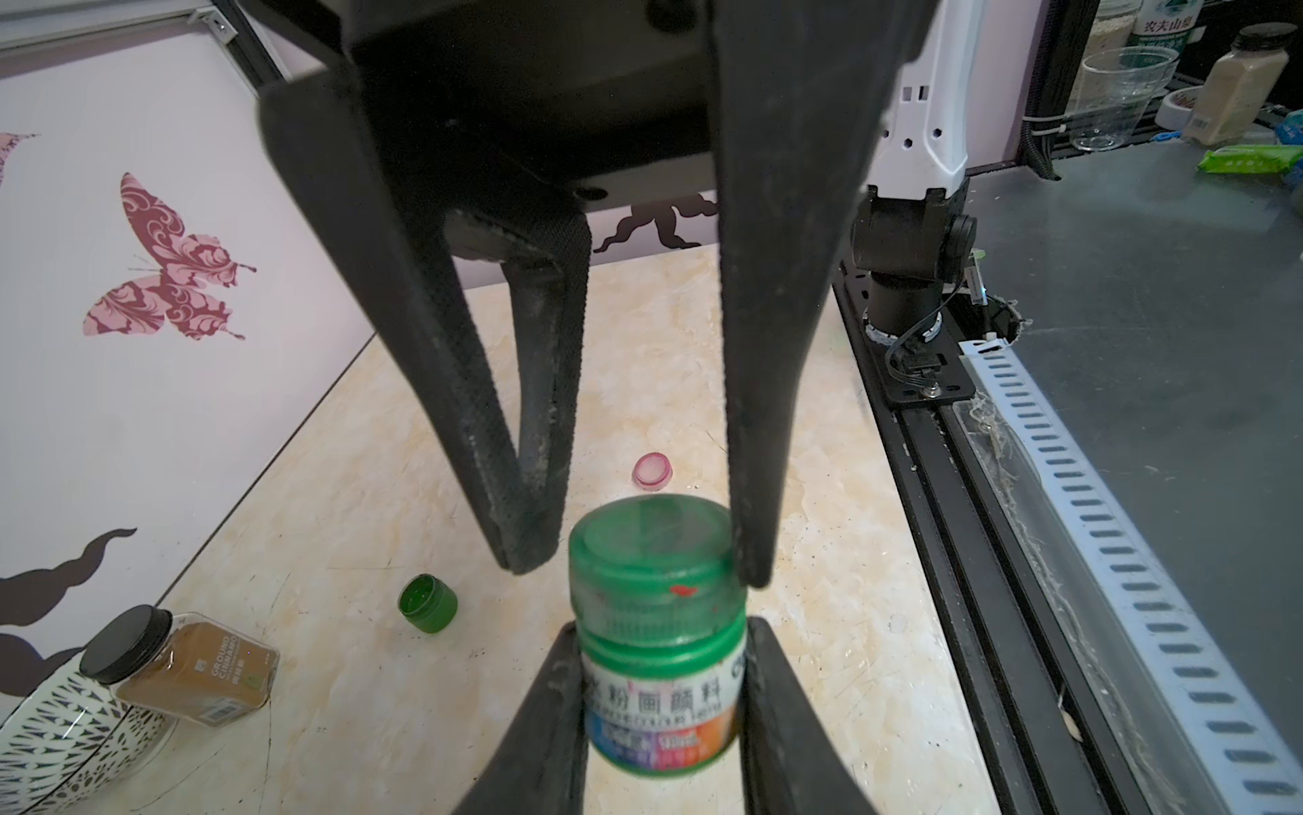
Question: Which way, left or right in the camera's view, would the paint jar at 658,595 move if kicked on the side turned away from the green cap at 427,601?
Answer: Left.

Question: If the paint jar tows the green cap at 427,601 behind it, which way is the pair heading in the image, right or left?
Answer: Right.

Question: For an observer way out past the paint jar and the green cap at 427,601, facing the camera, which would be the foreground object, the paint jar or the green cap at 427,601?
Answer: The green cap.

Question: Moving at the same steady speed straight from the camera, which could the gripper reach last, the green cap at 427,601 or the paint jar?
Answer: The green cap.

